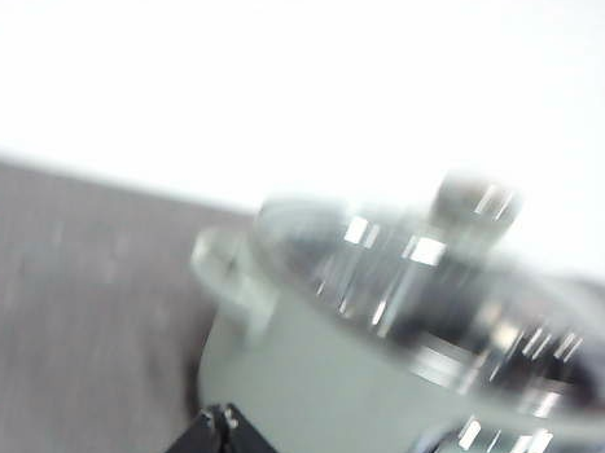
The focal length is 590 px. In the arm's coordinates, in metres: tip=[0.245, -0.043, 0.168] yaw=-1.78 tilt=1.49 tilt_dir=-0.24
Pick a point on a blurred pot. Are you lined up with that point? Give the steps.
Blurred pot: pixel (315, 369)
Where the gripper would land if lowered vertically: below the picture
Offset right in the picture ≈ 0.067 m
Offset up in the picture ≈ 0.142 m
Picture right, in the arm's axes = (cos(yaw), sin(yaw)) = (cos(-1.78), sin(-1.78)) = (-0.208, -0.978)
Picture up, in the arm's axes = (-sin(yaw), cos(yaw)) = (0.978, -0.208)
Move = offset right × picture right + offset up × picture up = 0.067 × (-0.208, -0.978) + 0.142 × (0.978, -0.208) = (0.125, -0.095) m
Goal = tip + move = (0.245, -0.043) + (0.125, -0.095) = (0.370, -0.138) m
Distance to move = √(0.125² + (-0.095)²) = 0.157 m
Lined up (within 0.02 m)? 0.157 ≥ 0.02, so no
